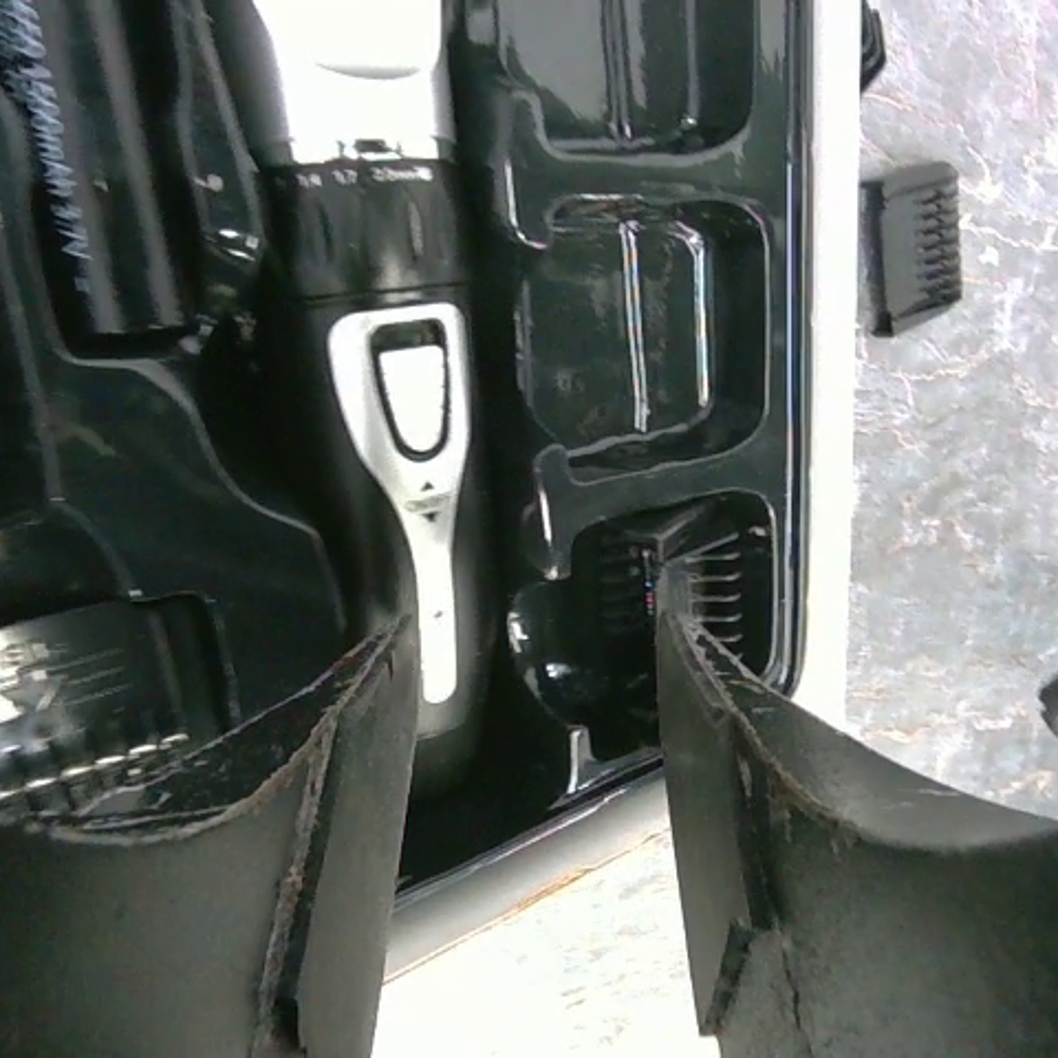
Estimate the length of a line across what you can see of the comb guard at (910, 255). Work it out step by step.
True size ≈ 5.0 cm
Endpoints: (907, 167), (913, 325)
Size in the image = √((913 - 907)² + (325 - 167)²) = 158 px
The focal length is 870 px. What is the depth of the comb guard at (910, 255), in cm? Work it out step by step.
Distance from the camera = focal length · true size / size in the image = 870 · 5.0 / 158 = 27.5 cm
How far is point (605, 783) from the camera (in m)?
0.185
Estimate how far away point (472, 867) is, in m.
0.168
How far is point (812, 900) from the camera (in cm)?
6.3
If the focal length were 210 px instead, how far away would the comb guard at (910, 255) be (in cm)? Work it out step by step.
Distance from the camera = focal length · true size / size in the image = 210 · 5.0 / 158 = 6.6 cm
